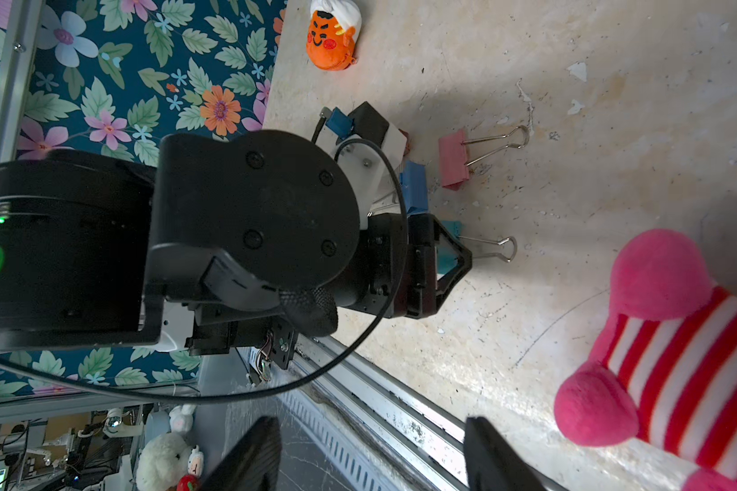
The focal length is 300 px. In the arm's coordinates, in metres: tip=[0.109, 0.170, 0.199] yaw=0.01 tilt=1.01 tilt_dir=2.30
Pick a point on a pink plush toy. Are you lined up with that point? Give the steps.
Pink plush toy: pixel (676, 383)
Where the gripper would land if it went straight down: (554, 378)
Gap right in the picture: about 0.068 m
Gap up in the picture: about 0.008 m
Picture right, in the arm's axes = (cos(yaw), sin(yaw)) = (cos(0.01), sin(0.01)) = (1.000, 0.010)
Picture up, in the arm's axes = (-sin(yaw), cos(yaw)) = (-0.010, 1.000)
Move = gap right * picture right + gap up * picture up = 0.068 * (1.000, 0.010) + 0.008 * (-0.010, 1.000) = (0.068, 0.009) m
Target = tip + move = (0.109, 0.170) + (0.068, 0.009) = (0.177, 0.179) m
Length of the move = sqrt(0.068^2 + 0.009^2) = 0.069 m
Lined up (within 0.02 m)? 0.069 >= 0.02, so no
